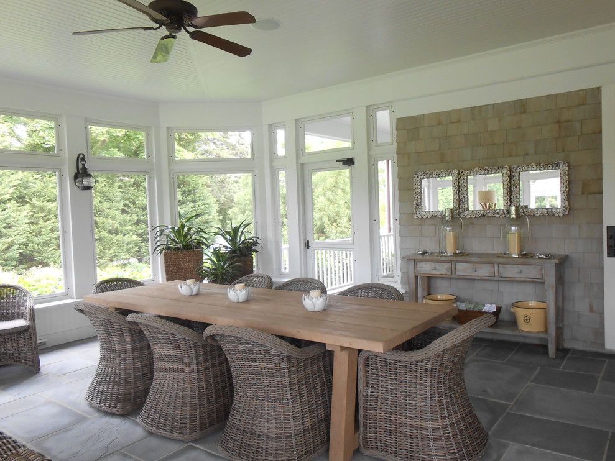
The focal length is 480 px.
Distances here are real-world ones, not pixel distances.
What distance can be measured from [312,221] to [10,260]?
11.3 feet

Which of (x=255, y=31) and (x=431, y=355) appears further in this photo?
(x=255, y=31)

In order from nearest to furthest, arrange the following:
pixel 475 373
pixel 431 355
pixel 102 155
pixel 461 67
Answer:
1. pixel 431 355
2. pixel 475 373
3. pixel 461 67
4. pixel 102 155

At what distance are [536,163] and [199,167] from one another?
4103 millimetres

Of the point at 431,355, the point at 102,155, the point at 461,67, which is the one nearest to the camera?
the point at 431,355

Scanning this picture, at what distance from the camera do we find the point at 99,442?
9.45 feet

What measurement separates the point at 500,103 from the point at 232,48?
2820 mm

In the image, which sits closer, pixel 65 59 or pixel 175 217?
pixel 65 59

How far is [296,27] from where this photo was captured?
12.7 ft

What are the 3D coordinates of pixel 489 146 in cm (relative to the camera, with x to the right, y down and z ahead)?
(181, -83, 474)

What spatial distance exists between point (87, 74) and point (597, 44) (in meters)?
4.86

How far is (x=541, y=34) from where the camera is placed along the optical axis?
422 centimetres

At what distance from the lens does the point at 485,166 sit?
477 cm

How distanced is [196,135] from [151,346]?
4048mm

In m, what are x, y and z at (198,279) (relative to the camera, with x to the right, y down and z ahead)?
(-1.33, 0.59, 5.83)

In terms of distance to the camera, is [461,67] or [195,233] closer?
[461,67]

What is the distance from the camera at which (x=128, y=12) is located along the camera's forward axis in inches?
139

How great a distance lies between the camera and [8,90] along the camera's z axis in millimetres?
4987

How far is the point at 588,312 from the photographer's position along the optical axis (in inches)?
170

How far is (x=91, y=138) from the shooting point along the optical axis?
226 inches

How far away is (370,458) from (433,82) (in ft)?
12.6

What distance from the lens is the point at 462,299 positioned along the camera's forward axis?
16.4 ft

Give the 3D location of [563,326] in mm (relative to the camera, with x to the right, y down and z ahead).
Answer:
(2374, 890, 4428)
